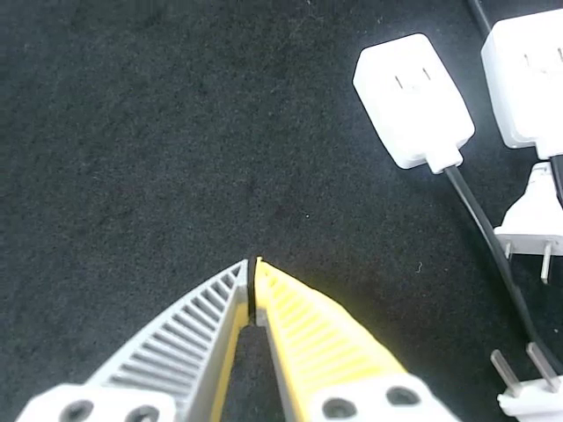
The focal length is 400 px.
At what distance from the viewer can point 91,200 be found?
16.4cm

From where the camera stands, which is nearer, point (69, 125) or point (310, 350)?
point (310, 350)

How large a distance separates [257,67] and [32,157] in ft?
0.341

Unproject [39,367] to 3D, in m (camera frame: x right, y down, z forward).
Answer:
(-0.085, 0.059, 0.147)

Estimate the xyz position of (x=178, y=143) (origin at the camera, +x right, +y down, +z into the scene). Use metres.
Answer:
(-0.040, -0.026, 0.171)

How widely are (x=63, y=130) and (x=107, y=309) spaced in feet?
0.261

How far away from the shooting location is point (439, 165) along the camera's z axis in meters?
0.151

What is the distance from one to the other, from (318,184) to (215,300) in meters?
0.073

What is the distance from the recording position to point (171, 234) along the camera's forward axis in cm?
16.0

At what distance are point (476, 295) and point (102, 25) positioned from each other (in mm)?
200

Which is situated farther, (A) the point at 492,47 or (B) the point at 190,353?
(A) the point at 492,47

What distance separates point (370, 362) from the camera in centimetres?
8.7

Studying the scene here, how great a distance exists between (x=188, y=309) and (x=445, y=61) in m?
0.154

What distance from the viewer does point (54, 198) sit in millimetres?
165

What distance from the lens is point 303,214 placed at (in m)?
0.162

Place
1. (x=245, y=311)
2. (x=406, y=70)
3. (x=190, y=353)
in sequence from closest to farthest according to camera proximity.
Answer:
(x=190, y=353)
(x=245, y=311)
(x=406, y=70)

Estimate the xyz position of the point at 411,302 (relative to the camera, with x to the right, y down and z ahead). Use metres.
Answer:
(0.052, 0.037, 0.151)

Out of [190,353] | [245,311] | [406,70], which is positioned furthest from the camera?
[406,70]

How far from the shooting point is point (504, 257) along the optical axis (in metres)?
0.151

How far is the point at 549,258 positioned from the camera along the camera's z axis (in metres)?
0.143

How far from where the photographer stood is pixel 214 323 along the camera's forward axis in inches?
3.99

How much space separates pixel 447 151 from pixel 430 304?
58 mm
